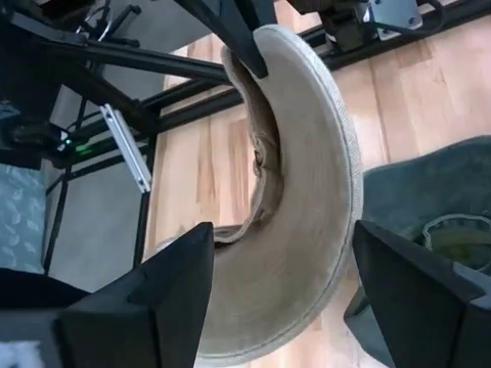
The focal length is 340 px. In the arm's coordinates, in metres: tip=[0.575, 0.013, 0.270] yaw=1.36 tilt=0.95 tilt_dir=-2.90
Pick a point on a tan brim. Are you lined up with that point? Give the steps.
Tan brim: pixel (317, 194)
Spot straight below the gripper: (318, 254)
Offset right in the image ≈ 0.001 m
Offset up in the image ≈ 0.026 m
Image right, in the arm's axes = (cos(yaw), sin(yaw)) = (cos(1.36), sin(1.36)) = (0.209, 0.978)
Image up, in the arm's axes = (-sin(yaw), cos(yaw)) = (-0.978, 0.209)
Move = offset right × image right + offset up × image up = 0.001 × (0.209, 0.978) + 0.026 × (-0.978, 0.209) = (-0.025, 0.006) m
New position = tip + move = (0.575, 0.013) + (-0.025, 0.006) = (0.550, 0.019) m
Distance to move = √((-0.025)² + 0.006²) = 0.026 m
Lined up (within 0.02 m)? 0.026 ≥ 0.02, so no
